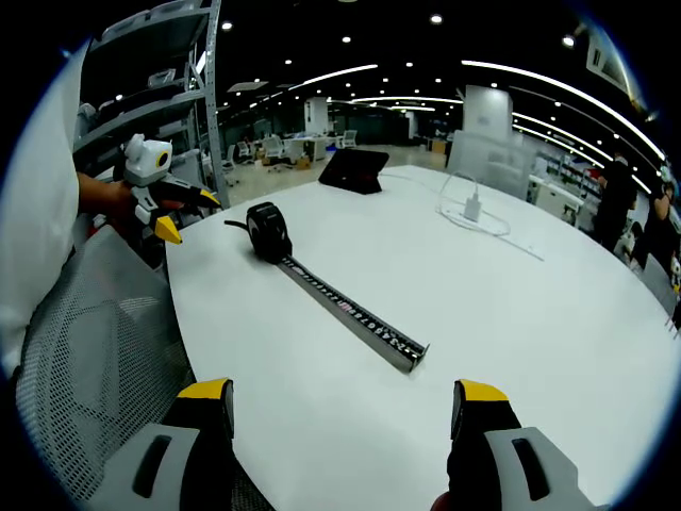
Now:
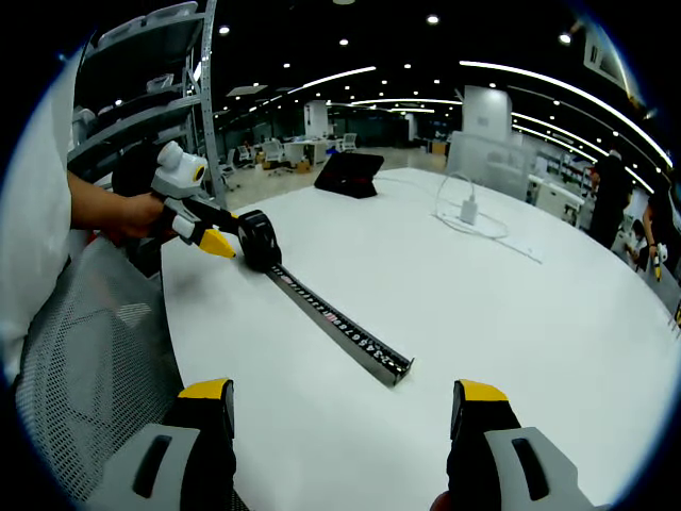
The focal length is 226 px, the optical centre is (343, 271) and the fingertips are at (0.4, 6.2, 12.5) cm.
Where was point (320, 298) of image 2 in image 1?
[334, 289]
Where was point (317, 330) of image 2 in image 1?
[331, 319]
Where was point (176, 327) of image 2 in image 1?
[184, 318]
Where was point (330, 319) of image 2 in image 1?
[345, 309]
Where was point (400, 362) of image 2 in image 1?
[415, 349]
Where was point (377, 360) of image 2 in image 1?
[393, 347]
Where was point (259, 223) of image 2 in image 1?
[270, 214]
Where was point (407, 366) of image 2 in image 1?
[422, 353]
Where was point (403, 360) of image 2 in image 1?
[418, 347]
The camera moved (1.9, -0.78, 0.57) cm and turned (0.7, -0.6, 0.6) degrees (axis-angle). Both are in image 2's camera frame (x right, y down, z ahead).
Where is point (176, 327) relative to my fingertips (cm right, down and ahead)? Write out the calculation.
Same point in image 1: (184, 318)
Lens distortion: too large to triangulate
Depth ≈ 24.0 cm
Right of the camera ≈ -22.9 cm
Down from the camera ≈ 7.6 cm
Offset = (right, down, depth) - fingertips = (-22.9, 7.6, 24.0) - (0.4, 6.2, 12.5) = (-23.3, 1.4, 11.5) cm
Between the fingers? no
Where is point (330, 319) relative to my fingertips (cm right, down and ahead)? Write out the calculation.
Same point in image 1: (345, 309)
Lens distortion: small
With the camera's turn undone = (345, 309) rotated by (-0.7, 0.6, -0.6) degrees = (348, 312)
Disparity in x = 348 - 330 = 18 px
Pixels from centre = 348 - 343 = 5 px
Depth = (focal length · move right - pixels from centre · move ahead) / disparity = (226 · 1.9 - 5 · 0.57) / 18 = (429.4 - 2.85) / 18 = 426.55 / 18 = 23.7 cm
Right of the camera ≈ -1.4 cm
Down from the camera ≈ 5.2 cm
Offset = (right, down, depth) - fingertips = (-1.4, 5.2, 23.7) - (0.4, 6.2, 12.5) = (-1.8, -1.0, 11.2) cm
Between the fingers? no
